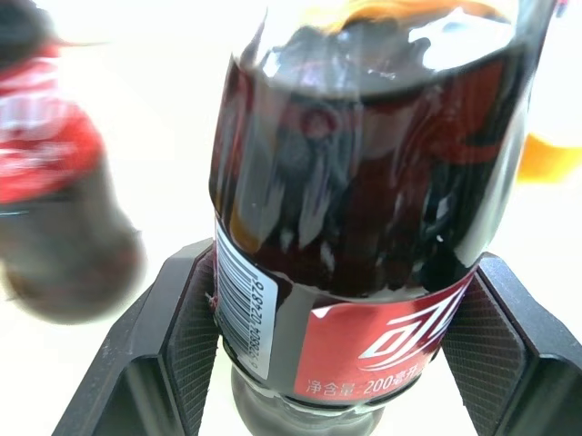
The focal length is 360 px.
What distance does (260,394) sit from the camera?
78 mm

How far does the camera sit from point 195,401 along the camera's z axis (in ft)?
0.232

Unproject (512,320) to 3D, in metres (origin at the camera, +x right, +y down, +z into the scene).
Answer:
(0.040, 0.018, 0.064)

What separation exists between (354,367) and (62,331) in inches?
5.94

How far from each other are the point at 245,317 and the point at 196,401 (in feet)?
0.077

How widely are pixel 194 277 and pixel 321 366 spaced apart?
31 mm

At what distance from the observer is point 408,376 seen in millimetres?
69

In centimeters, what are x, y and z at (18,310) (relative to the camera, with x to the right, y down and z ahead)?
(-12.5, 4.2, 16.2)

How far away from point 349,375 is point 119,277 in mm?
141

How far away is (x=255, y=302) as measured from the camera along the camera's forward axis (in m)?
0.061

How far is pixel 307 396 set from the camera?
0.219ft

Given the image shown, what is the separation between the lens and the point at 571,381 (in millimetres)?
56

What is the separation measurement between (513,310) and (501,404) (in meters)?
0.017

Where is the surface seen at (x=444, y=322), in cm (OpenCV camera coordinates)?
(2.8, 1.9, 6.5)

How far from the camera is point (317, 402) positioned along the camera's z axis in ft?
0.222

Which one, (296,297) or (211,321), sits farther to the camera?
(211,321)

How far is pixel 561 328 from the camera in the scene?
0.062 m

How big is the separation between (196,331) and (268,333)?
0.018m

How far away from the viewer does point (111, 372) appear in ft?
0.188
